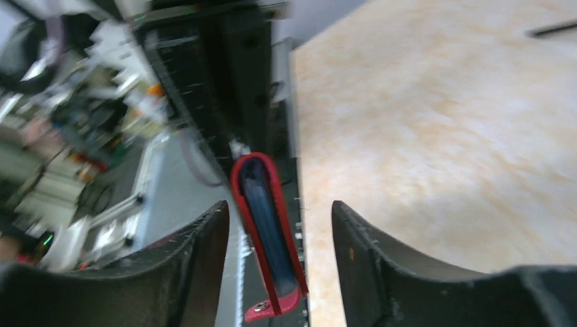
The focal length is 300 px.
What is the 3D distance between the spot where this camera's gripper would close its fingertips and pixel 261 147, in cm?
3.9

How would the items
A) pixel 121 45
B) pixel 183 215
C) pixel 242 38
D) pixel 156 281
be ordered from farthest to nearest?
pixel 183 215, pixel 121 45, pixel 242 38, pixel 156 281

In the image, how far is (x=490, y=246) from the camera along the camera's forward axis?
0.986ft

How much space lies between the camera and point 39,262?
32.09 inches

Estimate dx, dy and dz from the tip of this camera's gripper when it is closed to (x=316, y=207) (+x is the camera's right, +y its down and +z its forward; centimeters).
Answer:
(4.8, 4.5, 30.9)

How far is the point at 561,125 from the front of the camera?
0.307 m

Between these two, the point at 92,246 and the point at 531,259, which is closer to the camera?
the point at 531,259

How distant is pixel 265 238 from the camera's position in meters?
0.136

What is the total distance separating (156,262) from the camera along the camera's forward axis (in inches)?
2.87

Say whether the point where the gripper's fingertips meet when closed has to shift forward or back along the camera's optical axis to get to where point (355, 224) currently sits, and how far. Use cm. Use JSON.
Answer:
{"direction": "back", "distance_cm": 4.1}

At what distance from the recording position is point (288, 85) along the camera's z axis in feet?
2.084

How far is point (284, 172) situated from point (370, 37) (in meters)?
0.298

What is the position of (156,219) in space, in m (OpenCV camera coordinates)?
(-0.328, 0.133, 0.730)

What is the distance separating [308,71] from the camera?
0.615m

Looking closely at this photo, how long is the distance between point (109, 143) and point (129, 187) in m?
0.972

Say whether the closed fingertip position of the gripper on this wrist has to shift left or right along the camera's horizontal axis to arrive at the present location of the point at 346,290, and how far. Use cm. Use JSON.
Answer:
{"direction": "right", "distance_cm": 2.6}

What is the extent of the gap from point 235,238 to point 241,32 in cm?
44.8

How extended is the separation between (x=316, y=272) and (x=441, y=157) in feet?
0.737

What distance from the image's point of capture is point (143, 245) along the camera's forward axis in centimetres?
71.3

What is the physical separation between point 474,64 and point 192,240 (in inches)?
17.51

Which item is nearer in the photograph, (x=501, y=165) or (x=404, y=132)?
(x=501, y=165)

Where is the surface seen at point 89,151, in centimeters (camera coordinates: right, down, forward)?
(-223.6, -15.6, 327.1)

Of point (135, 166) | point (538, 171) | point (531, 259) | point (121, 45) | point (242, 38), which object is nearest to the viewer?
point (242, 38)

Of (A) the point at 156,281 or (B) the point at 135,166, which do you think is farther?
(B) the point at 135,166

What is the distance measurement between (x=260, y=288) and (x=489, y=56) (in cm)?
45.8

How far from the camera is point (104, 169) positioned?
3493mm

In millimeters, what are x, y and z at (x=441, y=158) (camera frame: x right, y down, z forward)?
(193, -9, 370)
